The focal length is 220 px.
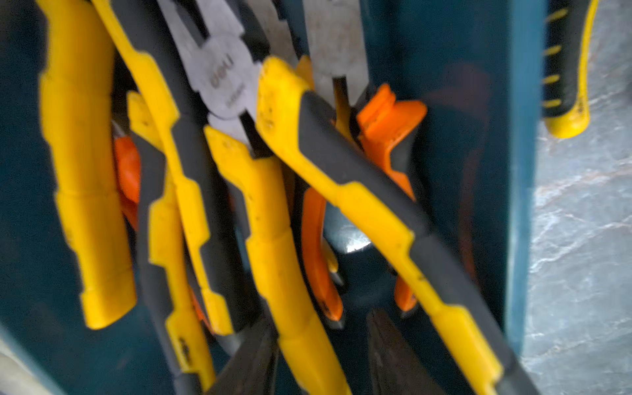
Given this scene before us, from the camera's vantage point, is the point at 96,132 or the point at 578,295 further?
the point at 578,295

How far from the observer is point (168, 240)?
0.252 feet

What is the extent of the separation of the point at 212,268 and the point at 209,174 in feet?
0.094

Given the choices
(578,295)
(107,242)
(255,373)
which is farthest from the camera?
(578,295)

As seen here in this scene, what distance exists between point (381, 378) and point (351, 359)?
5.8 centimetres

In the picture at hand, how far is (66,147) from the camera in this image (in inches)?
2.99

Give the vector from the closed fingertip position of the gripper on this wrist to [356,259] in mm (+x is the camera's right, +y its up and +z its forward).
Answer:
(22, 14, 37)

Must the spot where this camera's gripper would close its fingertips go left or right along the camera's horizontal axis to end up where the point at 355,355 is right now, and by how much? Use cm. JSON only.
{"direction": "right", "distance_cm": 1.9}

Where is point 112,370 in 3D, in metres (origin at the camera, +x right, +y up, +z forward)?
(-0.085, -0.068, 0.091)

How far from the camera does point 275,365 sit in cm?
7.5

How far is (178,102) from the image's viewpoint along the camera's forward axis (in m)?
0.068

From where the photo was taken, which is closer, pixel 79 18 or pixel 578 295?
pixel 79 18

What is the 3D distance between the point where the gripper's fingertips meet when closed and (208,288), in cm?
4.8

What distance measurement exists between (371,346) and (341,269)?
61 mm

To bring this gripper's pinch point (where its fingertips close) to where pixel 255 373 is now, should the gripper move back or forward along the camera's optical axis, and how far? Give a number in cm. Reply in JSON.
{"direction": "back", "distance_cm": 3.0}

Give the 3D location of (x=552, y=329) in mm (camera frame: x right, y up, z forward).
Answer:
(150, -81, 142)

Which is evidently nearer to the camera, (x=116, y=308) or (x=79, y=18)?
(x=79, y=18)

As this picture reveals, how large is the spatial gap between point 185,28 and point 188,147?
32 millimetres

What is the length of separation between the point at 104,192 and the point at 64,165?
1.4cm

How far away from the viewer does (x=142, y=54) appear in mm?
65

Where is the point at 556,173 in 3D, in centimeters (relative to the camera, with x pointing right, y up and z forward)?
(11.9, 1.0, 11.0)

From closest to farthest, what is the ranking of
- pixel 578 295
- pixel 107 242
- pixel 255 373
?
1. pixel 255 373
2. pixel 107 242
3. pixel 578 295

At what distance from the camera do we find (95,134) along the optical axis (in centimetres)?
8.2

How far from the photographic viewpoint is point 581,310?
0.136 meters

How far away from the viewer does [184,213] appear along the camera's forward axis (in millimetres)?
71

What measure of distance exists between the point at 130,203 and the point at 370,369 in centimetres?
11.2

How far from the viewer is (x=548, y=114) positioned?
93 millimetres
